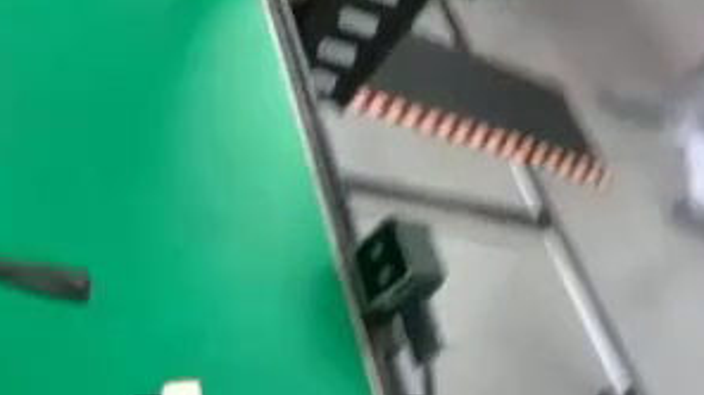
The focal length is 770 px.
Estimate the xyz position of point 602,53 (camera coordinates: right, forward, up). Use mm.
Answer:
(887, 3103, 509)

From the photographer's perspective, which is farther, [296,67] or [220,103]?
[296,67]

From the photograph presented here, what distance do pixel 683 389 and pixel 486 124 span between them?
0.850 meters

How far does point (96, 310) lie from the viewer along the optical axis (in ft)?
1.178

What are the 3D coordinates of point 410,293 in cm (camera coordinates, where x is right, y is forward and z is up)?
(3.0, 43.1, -5.3)

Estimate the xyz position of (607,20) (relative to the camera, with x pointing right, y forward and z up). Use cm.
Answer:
(97.6, 337.1, 68.0)

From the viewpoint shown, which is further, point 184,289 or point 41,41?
point 41,41

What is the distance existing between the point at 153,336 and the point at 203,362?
0.093 ft

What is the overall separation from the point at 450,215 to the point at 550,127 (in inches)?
27.43

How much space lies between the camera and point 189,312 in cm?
39.1

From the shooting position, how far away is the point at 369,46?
87.8 cm

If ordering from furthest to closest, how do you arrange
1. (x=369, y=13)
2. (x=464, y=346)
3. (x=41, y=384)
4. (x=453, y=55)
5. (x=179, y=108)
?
(x=453, y=55), (x=464, y=346), (x=369, y=13), (x=179, y=108), (x=41, y=384)

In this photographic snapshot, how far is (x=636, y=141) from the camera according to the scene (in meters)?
2.784

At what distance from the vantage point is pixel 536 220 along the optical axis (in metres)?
2.142

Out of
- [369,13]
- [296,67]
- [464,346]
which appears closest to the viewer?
[296,67]

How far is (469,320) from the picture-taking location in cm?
172.2

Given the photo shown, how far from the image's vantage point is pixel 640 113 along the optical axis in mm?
2955

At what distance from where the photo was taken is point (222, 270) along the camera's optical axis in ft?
1.392

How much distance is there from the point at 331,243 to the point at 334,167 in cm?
6.9

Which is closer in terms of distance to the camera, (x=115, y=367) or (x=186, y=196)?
(x=115, y=367)

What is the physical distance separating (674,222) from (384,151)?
1089 mm

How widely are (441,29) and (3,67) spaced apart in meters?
2.190

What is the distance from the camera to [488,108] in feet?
7.729
